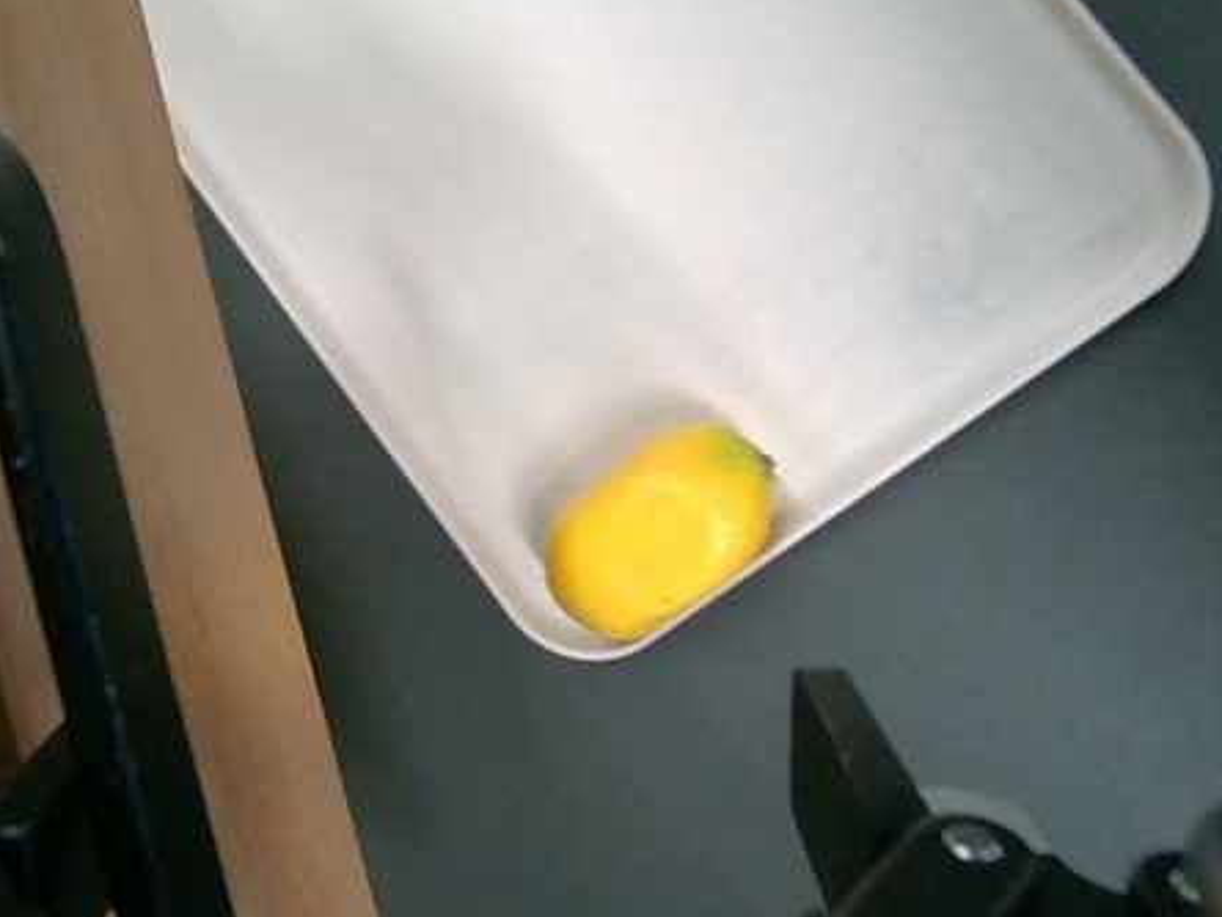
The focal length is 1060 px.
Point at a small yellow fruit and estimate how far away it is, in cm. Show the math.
Location: (672, 521)
Edge pixels: (564, 608), (761, 453)
Size in the image = √((761 − 564)² + (608 − 453)²) = 251 px
Actual size ≈ 8.0 cm
Depth = focal length × actual size ÷ size in the image = 1060 × 8.0 ÷ 251 = 33.8 cm
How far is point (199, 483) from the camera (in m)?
0.200
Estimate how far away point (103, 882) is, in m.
0.116
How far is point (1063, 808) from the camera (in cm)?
34.7
